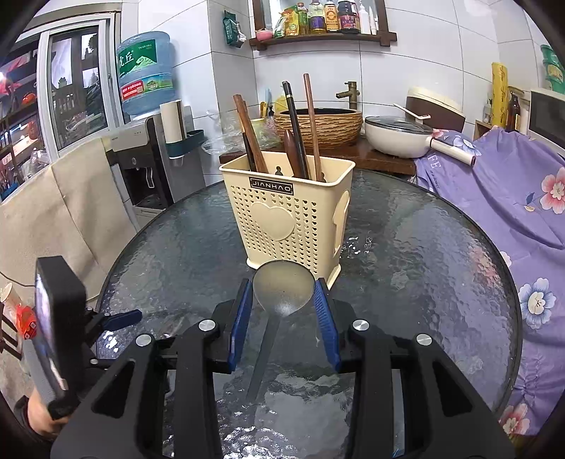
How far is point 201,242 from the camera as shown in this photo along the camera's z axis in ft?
1.27

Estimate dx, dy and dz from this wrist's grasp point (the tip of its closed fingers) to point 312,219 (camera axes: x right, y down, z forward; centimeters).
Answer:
(2.8, -4.4, 7.7)

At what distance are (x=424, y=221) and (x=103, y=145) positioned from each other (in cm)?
125.9

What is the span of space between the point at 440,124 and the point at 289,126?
2.183 feet

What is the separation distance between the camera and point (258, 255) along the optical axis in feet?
0.99

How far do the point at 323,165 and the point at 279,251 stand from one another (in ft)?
0.38

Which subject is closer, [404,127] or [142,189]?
[404,127]

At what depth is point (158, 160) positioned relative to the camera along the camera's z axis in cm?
74.7

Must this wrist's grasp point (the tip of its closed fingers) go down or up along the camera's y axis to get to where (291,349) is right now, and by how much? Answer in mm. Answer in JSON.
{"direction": "down", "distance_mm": 97}

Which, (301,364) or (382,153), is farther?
(382,153)

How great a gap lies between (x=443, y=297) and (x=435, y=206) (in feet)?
0.90

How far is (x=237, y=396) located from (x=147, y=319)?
171 millimetres

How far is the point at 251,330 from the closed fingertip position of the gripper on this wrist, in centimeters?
14.1

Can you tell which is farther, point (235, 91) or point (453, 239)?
point (235, 91)

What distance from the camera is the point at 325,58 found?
865mm

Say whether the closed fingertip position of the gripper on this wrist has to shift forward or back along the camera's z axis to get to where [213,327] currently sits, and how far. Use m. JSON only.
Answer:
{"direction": "back", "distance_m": 0.053}

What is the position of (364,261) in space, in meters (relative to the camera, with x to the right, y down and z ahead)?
(0.126, 0.052, 0.311)

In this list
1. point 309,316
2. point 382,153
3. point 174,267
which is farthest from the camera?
point 382,153

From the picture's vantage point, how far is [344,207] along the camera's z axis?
0.746 ft

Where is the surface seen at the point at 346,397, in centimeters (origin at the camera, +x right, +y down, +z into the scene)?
(6.3, 16.6, 15.6)

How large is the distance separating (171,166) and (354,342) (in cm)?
94.9

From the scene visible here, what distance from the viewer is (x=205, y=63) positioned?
0.70 metres

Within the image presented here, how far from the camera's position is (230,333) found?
2.99 inches

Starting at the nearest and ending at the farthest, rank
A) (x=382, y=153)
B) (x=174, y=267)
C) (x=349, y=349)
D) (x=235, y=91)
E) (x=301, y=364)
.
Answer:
(x=349, y=349), (x=301, y=364), (x=174, y=267), (x=382, y=153), (x=235, y=91)

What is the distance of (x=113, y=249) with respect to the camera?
86.0 centimetres

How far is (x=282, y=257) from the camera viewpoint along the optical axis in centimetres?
27.0

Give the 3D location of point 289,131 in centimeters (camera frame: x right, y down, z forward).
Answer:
(0.8, -11.1, 23.6)
